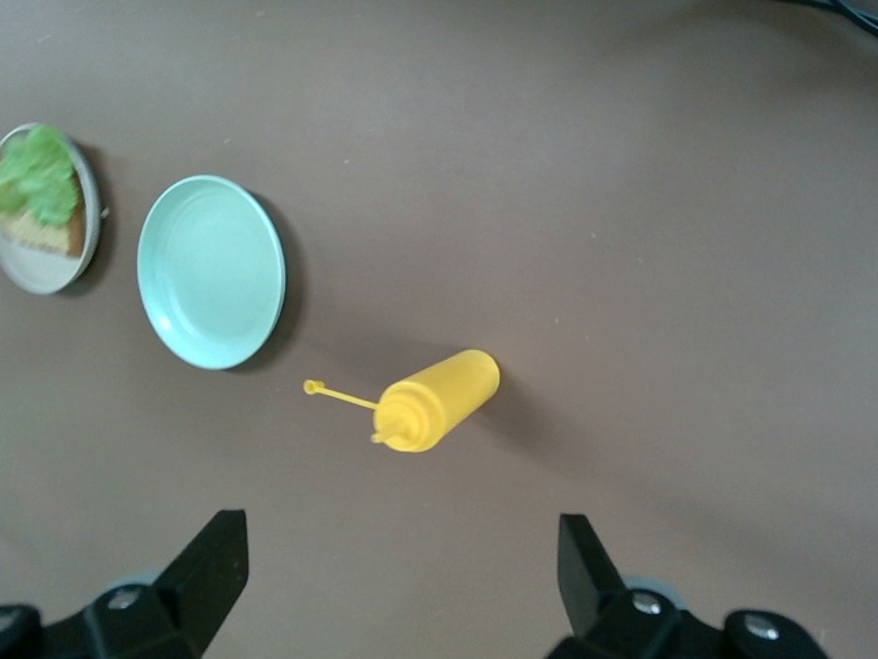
What is the current distance between the fingertips and the yellow squeeze bottle @ (421, 405)?
A) 0.100 metres B) 0.170 metres
B)
